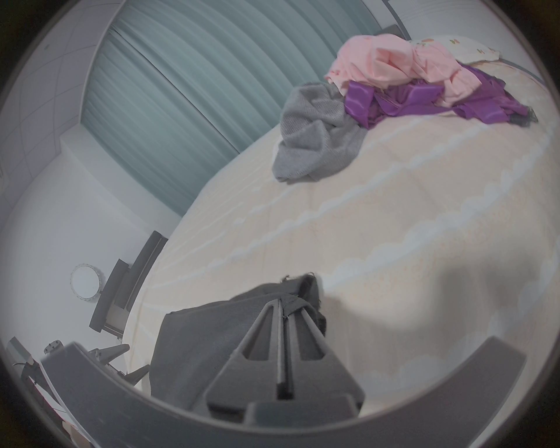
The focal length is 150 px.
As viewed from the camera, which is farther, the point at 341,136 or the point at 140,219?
the point at 140,219

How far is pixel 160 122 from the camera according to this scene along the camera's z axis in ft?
3.767

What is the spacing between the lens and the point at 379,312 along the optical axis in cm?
7.3

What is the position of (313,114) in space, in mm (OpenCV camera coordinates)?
(47, -154, 181)

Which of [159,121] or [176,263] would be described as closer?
[176,263]

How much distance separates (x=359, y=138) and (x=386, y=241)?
17.7cm

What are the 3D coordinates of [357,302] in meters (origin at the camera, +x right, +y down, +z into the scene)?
(0.051, 0.051, 0.086)

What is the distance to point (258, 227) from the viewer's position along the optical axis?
0.220 metres

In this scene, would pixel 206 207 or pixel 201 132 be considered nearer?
pixel 206 207

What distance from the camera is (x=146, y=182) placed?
1.774 meters

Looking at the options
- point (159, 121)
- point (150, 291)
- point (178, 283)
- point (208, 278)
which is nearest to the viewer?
point (208, 278)

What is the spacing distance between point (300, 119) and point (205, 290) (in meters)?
0.293

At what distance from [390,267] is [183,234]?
0.689m

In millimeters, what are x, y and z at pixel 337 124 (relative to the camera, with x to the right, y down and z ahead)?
(82, -142, 183)

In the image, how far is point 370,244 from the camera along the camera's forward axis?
0.340 feet

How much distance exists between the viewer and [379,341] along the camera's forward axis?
63 millimetres

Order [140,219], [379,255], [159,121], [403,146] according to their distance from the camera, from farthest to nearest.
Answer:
[140,219] → [159,121] → [403,146] → [379,255]

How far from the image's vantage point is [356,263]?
0.103 m

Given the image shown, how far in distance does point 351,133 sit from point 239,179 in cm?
40.5

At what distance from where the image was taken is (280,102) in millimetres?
1051

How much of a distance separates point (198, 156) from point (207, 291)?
1715 millimetres

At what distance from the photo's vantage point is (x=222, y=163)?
1.521 meters

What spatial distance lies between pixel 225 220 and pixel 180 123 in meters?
1.586
